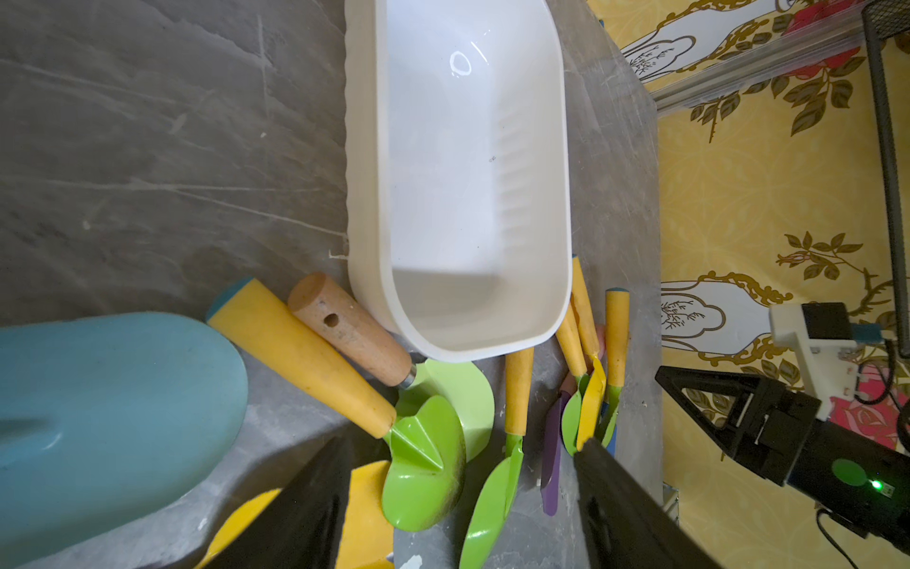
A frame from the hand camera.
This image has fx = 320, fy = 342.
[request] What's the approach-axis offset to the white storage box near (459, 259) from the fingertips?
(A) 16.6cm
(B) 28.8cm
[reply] A
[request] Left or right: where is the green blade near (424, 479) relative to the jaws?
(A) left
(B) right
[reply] A
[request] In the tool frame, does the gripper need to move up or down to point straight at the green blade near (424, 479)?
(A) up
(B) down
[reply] B
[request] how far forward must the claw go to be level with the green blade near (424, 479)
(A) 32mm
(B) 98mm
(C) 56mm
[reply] C
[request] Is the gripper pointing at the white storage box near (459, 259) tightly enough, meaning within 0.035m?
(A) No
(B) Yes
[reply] B
